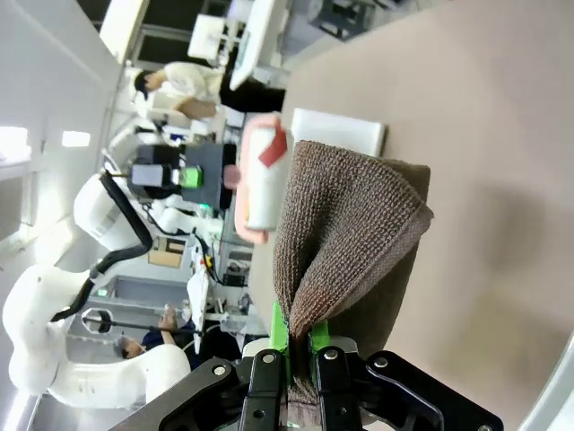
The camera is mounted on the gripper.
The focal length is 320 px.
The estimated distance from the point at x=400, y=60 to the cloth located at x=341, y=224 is 33.4 cm.
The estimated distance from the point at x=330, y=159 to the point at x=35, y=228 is 365.2 cm.
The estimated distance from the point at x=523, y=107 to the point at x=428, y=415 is 23.8 cm.
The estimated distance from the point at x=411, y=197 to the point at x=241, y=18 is 489.8 cm.
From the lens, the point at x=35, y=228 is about 266.7 cm away.
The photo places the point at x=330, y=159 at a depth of 12.2 cm.
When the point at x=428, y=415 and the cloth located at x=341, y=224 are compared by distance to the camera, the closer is the point at x=428, y=415.
